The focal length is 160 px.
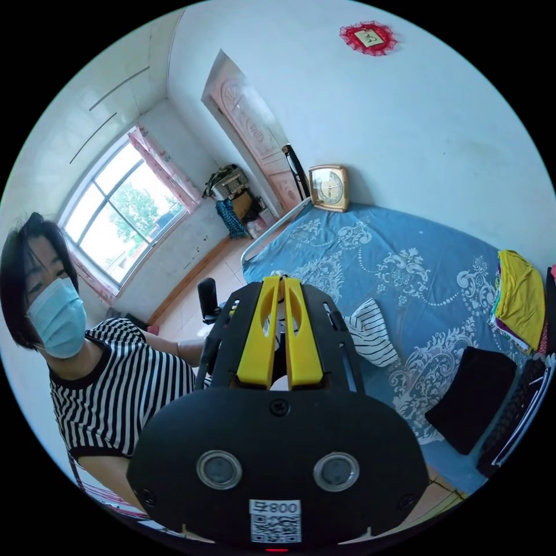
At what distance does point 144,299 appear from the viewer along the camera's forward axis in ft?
9.640

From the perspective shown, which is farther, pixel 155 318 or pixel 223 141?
pixel 155 318

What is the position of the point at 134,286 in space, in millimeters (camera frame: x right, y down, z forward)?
(-3122, 81, 2703)

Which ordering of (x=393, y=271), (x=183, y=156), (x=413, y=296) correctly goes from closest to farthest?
(x=413, y=296) → (x=393, y=271) → (x=183, y=156)

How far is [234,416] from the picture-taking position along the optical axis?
1.62 inches

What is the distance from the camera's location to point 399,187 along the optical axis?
2.474 ft

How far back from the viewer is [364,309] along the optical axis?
667 millimetres

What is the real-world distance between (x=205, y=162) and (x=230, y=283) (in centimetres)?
242.8

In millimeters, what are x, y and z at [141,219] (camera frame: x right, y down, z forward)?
(-2796, -1294, 2464)

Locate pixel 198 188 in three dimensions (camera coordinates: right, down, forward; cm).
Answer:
(-153.4, -184.1, 263.5)

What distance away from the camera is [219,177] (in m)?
2.137

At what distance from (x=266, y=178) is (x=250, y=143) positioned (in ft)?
1.906

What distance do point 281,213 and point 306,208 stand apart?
1.215 metres

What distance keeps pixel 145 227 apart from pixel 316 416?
155.08 inches

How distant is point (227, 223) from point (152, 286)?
2153 mm

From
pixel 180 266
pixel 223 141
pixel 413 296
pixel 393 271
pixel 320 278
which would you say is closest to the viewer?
pixel 413 296

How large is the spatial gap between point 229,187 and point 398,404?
2858 mm

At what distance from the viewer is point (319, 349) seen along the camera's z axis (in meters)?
0.069

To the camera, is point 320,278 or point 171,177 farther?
point 171,177

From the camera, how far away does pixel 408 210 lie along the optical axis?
821 mm

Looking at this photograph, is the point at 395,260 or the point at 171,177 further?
the point at 171,177

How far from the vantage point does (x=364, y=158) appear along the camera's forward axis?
0.793 meters

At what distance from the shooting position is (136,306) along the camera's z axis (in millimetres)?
2868
